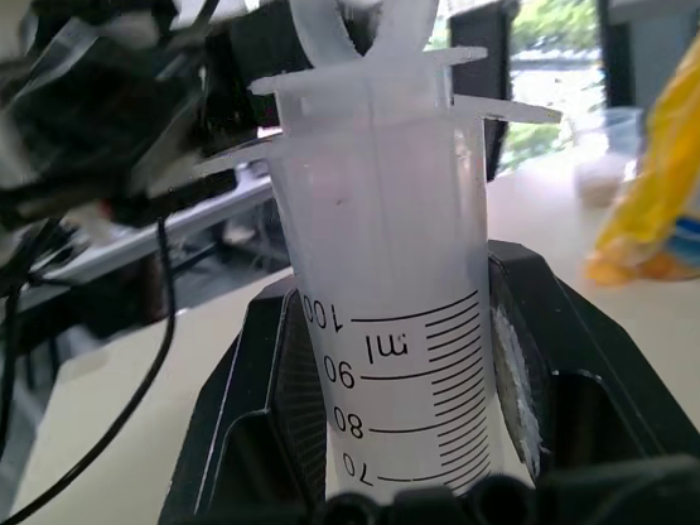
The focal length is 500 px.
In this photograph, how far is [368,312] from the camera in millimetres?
75

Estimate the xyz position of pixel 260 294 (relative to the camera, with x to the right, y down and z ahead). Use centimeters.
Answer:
(-1.5, 0.5, 8.5)

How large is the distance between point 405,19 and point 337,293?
0.041 m

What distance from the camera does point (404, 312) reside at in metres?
0.075

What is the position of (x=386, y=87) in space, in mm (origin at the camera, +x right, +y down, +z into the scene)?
(5, -24, 68)

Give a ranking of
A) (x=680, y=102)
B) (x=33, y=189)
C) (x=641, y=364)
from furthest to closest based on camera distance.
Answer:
(x=680, y=102), (x=33, y=189), (x=641, y=364)

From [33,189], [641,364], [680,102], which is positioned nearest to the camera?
[641,364]

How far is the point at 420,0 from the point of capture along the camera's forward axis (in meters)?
0.069

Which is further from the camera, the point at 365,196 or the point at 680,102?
the point at 680,102

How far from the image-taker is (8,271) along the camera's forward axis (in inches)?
9.51

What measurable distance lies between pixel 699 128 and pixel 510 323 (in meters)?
0.323

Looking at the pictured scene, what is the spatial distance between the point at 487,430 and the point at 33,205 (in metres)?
0.102

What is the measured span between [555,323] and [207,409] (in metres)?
0.047

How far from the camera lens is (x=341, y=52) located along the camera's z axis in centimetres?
7.3

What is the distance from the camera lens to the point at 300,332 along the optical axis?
80 millimetres

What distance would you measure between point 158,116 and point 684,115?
33.8 cm

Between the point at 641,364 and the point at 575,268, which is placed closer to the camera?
the point at 641,364

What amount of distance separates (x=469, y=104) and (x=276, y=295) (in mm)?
43

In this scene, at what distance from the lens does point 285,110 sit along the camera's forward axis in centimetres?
7.3

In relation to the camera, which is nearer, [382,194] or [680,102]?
[382,194]

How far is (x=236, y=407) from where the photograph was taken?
0.205ft

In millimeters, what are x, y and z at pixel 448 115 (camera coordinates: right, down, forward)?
(14, -20, 69)

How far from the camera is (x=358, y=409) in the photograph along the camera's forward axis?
0.082 meters
